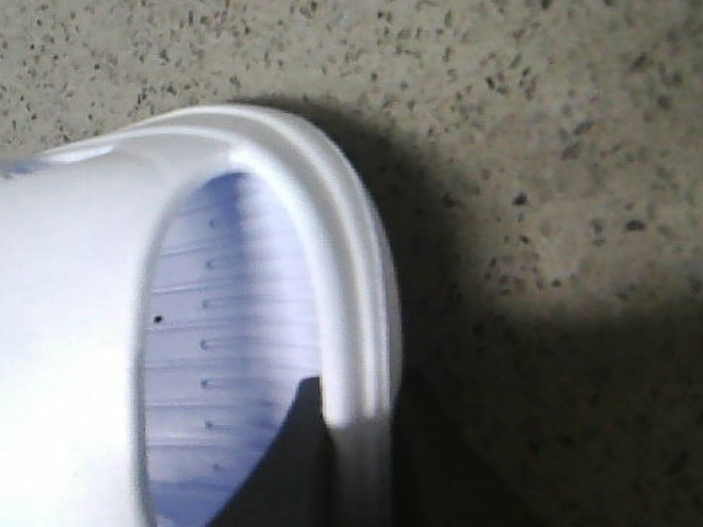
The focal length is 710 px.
Tell me which of the point at (366,73) and the point at (109,497) is more distant from the lens.
(1) the point at (366,73) (2) the point at (109,497)
(1) the point at (366,73)
Which is farther out, the point at (485,208) or the point at (481,501)?
(1) the point at (481,501) (2) the point at (485,208)
(2) the point at (485,208)
What depth does the camera see the point at (426,240) at?
(1) 10.8 in (2) 5.3 in (3) 7.5 in
(2) 5.3 in
Looking at this photo, what's the depth of the point at (369,498)?
(1) 1.9 in (2) 3.9 in (3) 7.8 in
(2) 3.9 in
I want to know how far the point at (96,404) is from the camera.
(1) 2.1 in (2) 4.5 in (3) 3.1 in (4) 6.7 in
(2) 4.5 in
How far is it from the point at (426,240) over to the point at (109,497)?
(1) 1.6 in (2) 2.7 in (3) 0.9 in (4) 4.8 in
(2) 2.7 in
